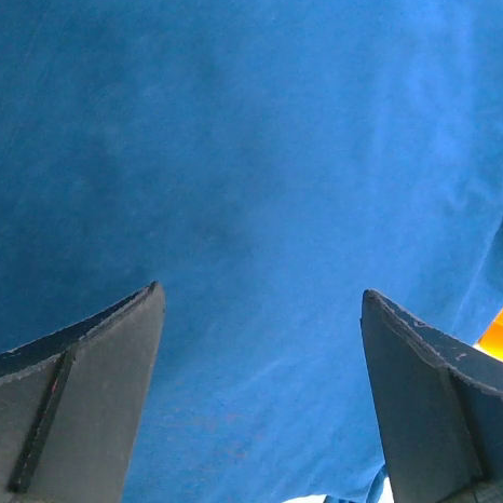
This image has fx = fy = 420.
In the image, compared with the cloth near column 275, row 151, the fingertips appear lower.
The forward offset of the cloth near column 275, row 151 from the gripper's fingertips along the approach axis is 8 cm.
